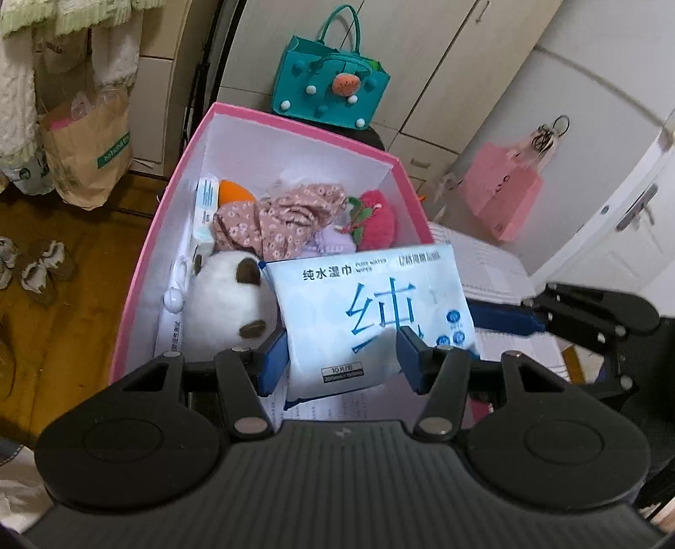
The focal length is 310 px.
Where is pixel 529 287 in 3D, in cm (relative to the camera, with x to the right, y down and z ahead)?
(35.3, 4.9, 51.4)

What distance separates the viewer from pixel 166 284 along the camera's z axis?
22.2 cm

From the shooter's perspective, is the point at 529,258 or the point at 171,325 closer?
the point at 171,325

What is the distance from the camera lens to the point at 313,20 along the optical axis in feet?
2.367

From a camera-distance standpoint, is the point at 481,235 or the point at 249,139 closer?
the point at 249,139

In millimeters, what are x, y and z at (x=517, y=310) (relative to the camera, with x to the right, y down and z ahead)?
(99, 28, 157)

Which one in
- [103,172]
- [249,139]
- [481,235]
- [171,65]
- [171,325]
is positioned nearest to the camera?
[171,325]

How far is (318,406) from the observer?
0.748 ft

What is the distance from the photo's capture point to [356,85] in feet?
2.410

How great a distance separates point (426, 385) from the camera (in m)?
0.101

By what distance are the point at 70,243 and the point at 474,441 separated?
4.039ft

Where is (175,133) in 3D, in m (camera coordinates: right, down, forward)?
(-0.661, -0.512, 1.061)

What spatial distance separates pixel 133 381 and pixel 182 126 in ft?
4.324

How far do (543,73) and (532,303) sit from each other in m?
1.236

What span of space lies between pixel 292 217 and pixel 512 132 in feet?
3.772

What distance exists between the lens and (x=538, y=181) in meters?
0.845

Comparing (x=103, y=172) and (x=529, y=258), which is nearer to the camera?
(x=103, y=172)

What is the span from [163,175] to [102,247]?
0.410 m

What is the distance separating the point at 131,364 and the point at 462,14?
1.191 meters

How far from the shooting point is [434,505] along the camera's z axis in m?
0.037

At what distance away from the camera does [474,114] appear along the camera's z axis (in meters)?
1.104

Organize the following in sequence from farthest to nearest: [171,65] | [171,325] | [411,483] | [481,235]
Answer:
1. [481,235]
2. [171,65]
3. [171,325]
4. [411,483]

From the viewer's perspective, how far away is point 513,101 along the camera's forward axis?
1.020 m
